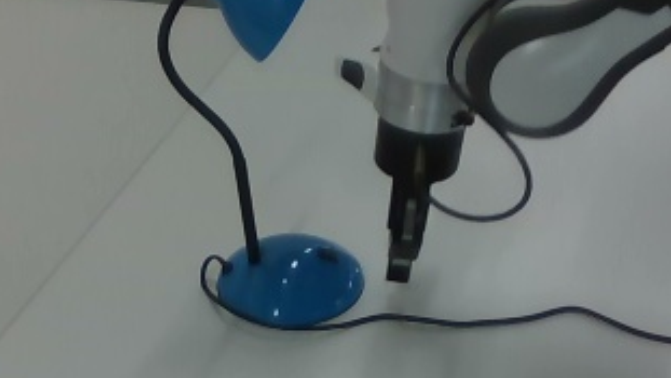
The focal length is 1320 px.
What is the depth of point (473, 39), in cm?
103.3
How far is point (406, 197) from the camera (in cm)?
112.4
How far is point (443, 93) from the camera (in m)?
1.05
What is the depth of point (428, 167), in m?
1.10
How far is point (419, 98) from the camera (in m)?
1.06
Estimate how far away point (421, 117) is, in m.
1.07
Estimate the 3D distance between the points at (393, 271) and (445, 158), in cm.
13.9
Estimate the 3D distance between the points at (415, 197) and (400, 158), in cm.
3.9
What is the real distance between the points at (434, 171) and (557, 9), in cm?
21.7
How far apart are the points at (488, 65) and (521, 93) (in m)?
0.03
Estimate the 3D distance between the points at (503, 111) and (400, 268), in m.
0.28
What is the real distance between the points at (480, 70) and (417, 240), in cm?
20.5
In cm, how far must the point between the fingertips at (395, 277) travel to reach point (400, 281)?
1.5
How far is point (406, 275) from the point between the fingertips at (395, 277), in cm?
1.5
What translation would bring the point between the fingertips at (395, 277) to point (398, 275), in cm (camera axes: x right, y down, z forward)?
0.0, -0.2, -1.7
